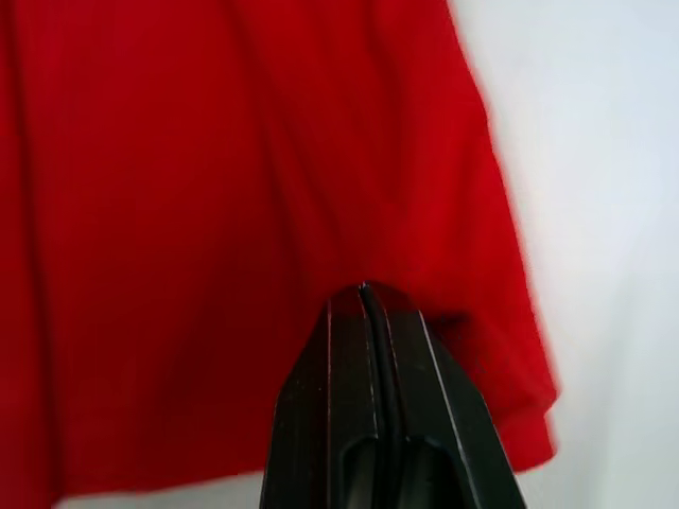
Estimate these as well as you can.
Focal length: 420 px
| lens-to-spot at pixel 346,349 distance | 0.066 metres |
| lens-to-spot at pixel 345,290 distance | 0.085 metres |
| sensor-to-spot at pixel 435,372 distance | 0.063 metres |
| the spot at pixel 398,380 distance from viewpoint | 0.061 metres |
| measured depth of the spot at pixel 493,427 | 0.058 metres |
| the spot at pixel 375,339 z-depth | 0.069 metres |
| depth reading for the spot at pixel 368,354 | 0.066 metres |
